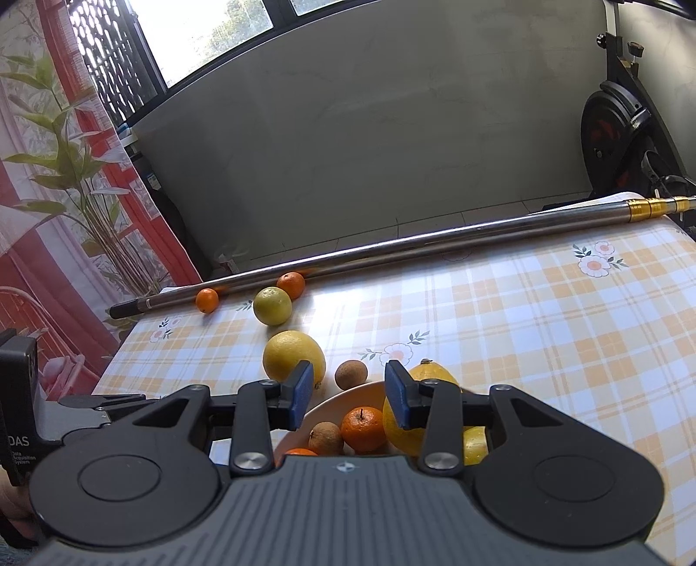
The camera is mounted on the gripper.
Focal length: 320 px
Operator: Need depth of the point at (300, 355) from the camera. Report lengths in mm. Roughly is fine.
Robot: 275
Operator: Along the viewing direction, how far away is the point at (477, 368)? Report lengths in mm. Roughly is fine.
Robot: 252
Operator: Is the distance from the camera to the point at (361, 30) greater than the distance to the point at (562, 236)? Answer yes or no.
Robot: Yes.
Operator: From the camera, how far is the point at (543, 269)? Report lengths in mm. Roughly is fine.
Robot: 306
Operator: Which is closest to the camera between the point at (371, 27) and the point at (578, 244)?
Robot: point at (578, 244)
